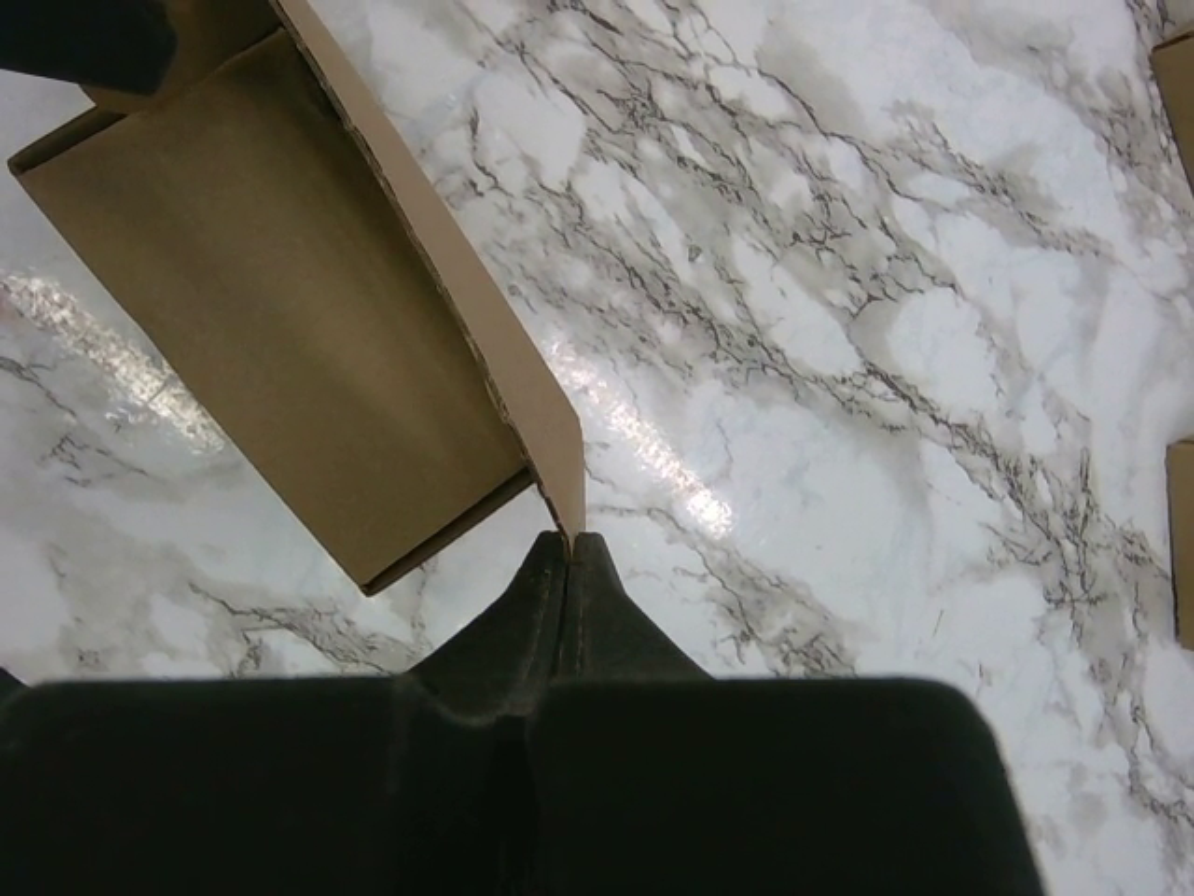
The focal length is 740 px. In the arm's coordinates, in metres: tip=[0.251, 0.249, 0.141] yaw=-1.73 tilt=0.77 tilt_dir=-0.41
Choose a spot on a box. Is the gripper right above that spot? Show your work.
Box: pixel (254, 210)
Where the gripper would land: (503, 461)
Gap right in the image ~ -0.060 m
Gap up in the image ~ 0.068 m
Image right, in the arm's axes = (cos(yaw), sin(yaw)) = (cos(-1.73), sin(-1.73)) = (-0.159, -0.987)
Image up, in the arm's axes = (-sin(yaw), cos(yaw)) = (0.987, -0.159)
Move = gap right * image right + gap up * image up = -0.060 * (-0.159, -0.987) + 0.068 * (0.987, -0.159) = (0.077, 0.048) m
New position = tip + move = (0.251, 0.249) + (0.077, 0.048) = (0.328, 0.297) m
Distance to move = sqrt(0.077**2 + 0.048**2) = 0.091 m
Lined up (within 0.02 m)? 0.091 >= 0.02, so no
